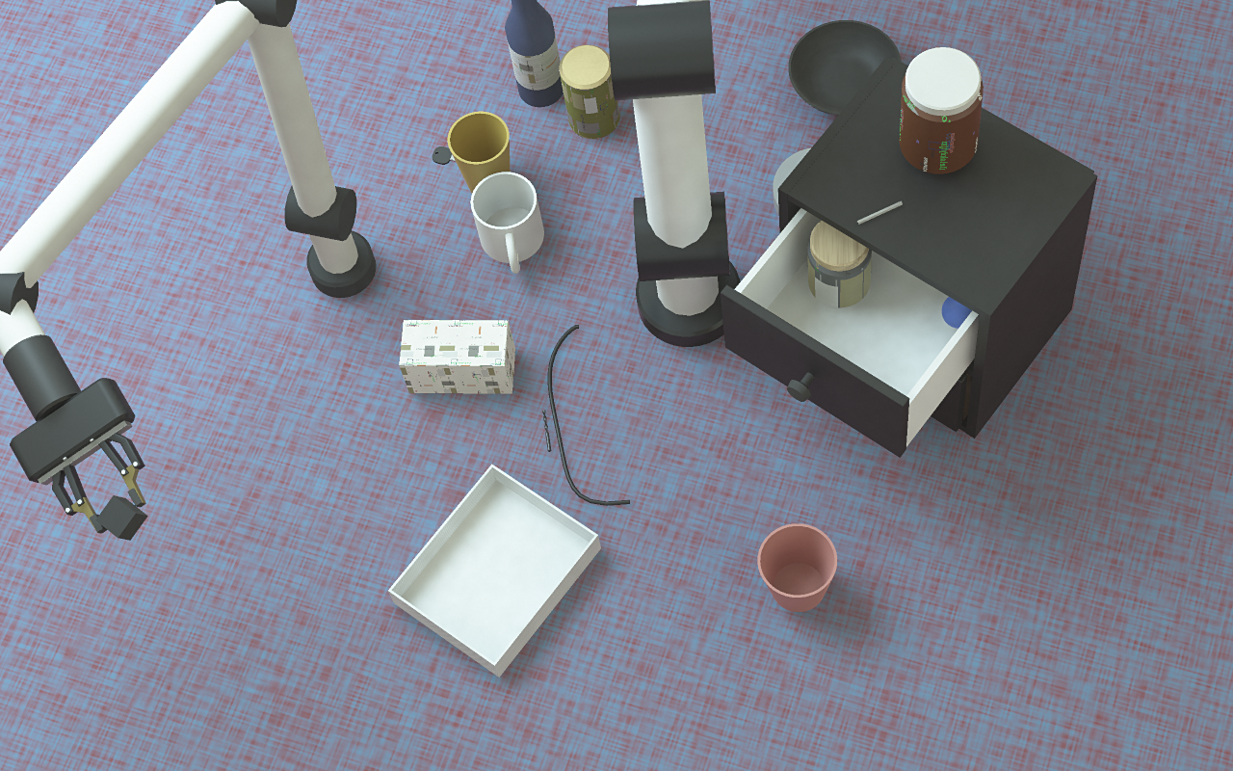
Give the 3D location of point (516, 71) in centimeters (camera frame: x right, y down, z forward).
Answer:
(-12.6, -39.6, 294.6)

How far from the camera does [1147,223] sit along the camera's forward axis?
2.851 m

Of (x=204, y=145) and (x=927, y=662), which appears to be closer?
(x=927, y=662)

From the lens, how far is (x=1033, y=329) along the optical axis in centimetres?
268.3

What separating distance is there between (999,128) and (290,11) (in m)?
0.781

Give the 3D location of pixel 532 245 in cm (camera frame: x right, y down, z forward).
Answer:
(-10.4, -17.3, 288.4)

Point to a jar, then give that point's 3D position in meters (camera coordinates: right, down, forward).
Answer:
(837, 267), at (0.243, -0.130, 2.566)

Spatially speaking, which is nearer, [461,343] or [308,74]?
[461,343]

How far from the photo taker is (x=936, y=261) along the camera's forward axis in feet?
8.210

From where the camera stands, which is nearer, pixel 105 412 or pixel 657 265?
pixel 105 412

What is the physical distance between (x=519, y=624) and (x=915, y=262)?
620 millimetres

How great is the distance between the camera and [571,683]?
8.694ft

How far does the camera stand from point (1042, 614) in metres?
2.640

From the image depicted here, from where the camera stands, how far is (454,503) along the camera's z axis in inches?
108.72

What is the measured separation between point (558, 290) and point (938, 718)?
708 mm

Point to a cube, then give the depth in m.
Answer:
[121,518], 2.355 m

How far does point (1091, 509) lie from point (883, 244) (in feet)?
1.410

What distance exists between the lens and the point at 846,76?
297.6 centimetres

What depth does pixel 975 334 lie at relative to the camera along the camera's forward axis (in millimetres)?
2554
